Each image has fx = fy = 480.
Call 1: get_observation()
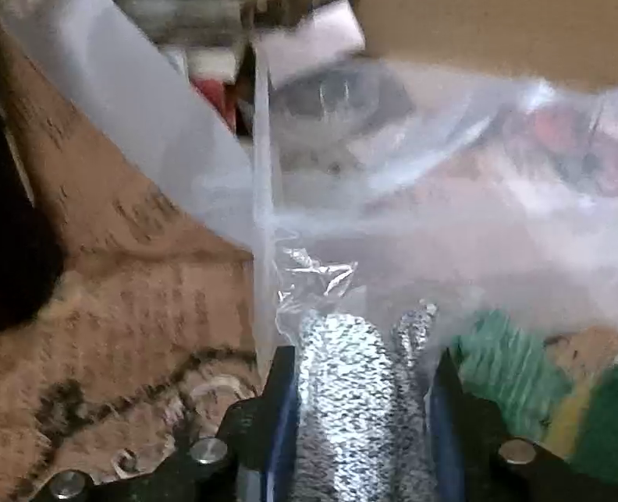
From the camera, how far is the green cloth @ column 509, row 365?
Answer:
0.158 m
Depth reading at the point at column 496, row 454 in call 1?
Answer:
0.075 m
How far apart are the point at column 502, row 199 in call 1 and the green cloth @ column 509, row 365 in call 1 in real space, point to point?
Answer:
0.173 m
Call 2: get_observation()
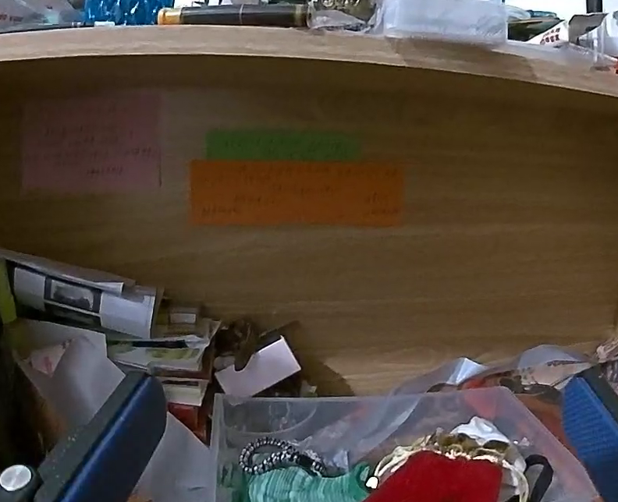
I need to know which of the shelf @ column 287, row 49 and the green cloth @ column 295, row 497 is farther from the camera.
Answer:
the green cloth
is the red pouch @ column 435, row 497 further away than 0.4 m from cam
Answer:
nope
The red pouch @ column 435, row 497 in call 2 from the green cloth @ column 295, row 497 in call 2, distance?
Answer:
0.089 m
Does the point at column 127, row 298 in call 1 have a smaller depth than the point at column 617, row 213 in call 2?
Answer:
yep
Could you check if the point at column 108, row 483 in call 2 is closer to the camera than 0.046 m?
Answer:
nope
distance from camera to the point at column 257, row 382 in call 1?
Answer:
0.189 m
